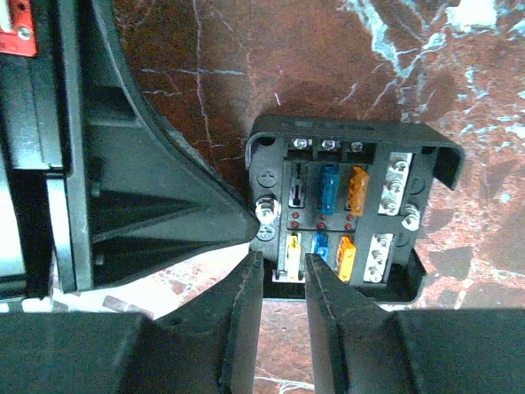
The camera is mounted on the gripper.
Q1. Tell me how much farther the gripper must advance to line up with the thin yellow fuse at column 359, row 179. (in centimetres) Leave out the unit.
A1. 2.1

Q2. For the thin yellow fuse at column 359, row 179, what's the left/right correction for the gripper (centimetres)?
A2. right: 3.5

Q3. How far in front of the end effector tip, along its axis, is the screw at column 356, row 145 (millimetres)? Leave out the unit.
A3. 35

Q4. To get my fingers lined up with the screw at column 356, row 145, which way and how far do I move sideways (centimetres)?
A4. right: 3.5

